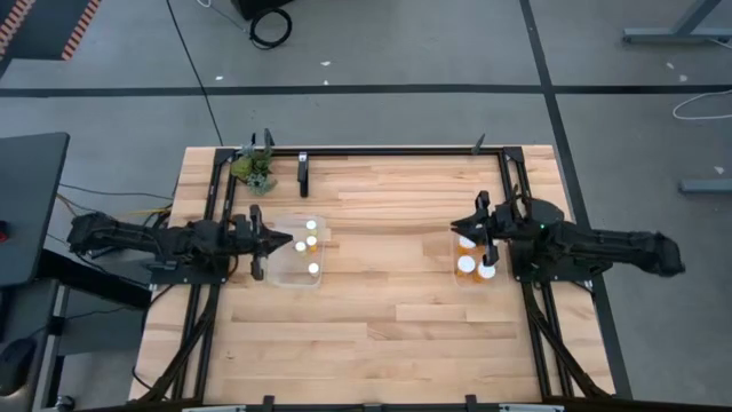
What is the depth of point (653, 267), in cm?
82.1
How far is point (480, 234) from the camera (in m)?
0.845
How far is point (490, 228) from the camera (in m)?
0.875
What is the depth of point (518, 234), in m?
0.856
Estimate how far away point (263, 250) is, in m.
0.849
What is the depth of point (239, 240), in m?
0.812
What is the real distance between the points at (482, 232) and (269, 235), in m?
0.505
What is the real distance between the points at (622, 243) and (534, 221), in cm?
21.2
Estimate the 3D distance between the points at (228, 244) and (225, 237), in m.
0.020
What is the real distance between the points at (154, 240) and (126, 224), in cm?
7.4
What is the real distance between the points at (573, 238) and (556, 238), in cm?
3.8
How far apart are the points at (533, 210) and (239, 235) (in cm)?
64.6
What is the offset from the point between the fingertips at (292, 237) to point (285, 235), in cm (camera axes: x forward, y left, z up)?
-0.6, 1.6, 0.6
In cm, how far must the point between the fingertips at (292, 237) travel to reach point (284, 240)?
2.3
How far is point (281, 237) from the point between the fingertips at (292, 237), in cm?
2.5
